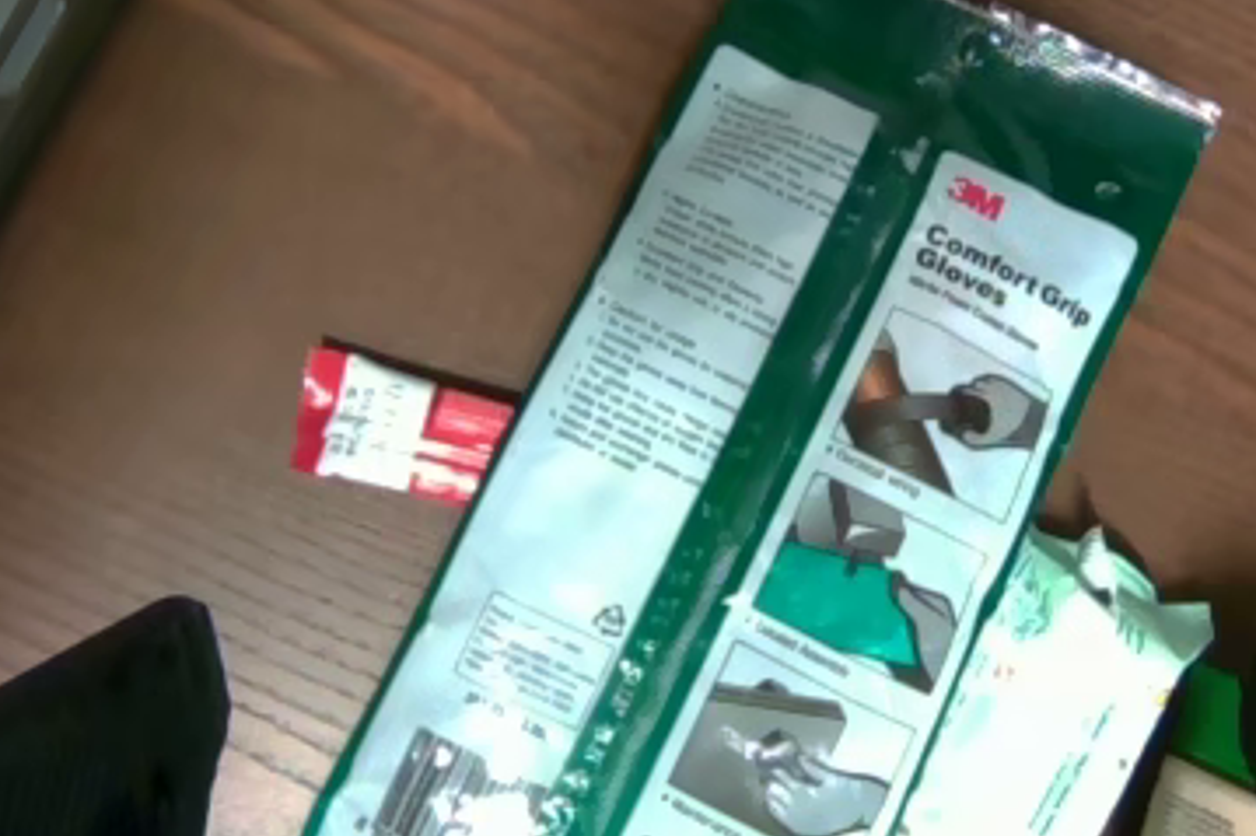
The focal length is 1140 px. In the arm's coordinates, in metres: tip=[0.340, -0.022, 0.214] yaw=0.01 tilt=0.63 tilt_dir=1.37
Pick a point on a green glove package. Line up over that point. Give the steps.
Green glove package: pixel (711, 596)
Where the gripper would land: (601, 513)
Error right in the picture ≈ 0.028 m
Error up in the picture ≈ -0.021 m
Picture right, in the arm's axes = (cos(yaw), sin(yaw)) = (cos(0.01), sin(0.01)) = (1.000, 0.010)
Picture up, in the arm's axes = (-sin(yaw), cos(yaw)) = (-0.010, 1.000)
Move = error right × picture right + error up × picture up = 0.028 × (1.000, 0.010) + (-0.021) × (-0.010, 1.000) = (0.028, -0.021) m
Target = tip + move = (0.340, -0.022) + (0.028, -0.021) = (0.368, -0.043) m
Distance to move = √(0.028² + (-0.021)²) = 0.035 m
Lined up before the move (within 0.02 m)? 0.035 ≥ 0.02, so no
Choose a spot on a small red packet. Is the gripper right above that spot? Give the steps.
Small red packet: pixel (404, 431)
Where the gripper would land: (601, 513)
Error right in the picture ≈ -0.052 m
Error up in the picture ≈ 0.020 m
Picture right, in the arm's axes = (cos(yaw), sin(yaw)) = (cos(0.01), sin(0.01)) = (1.000, 0.010)
Picture up, in the arm's axes = (-sin(yaw), cos(yaw)) = (-0.010, 1.000)
Move = error right × picture right + error up × picture up = -0.052 × (1.000, 0.010) + 0.020 × (-0.010, 1.000) = (-0.052, 0.019) m
Target = tip + move = (0.340, -0.022) + (-0.052, 0.019) = (0.288, -0.003) m
Distance to move = √((-0.052)² + 0.019²) = 0.055 m
Lined up (within 0.02 m)? 0.055 ≥ 0.02, so no
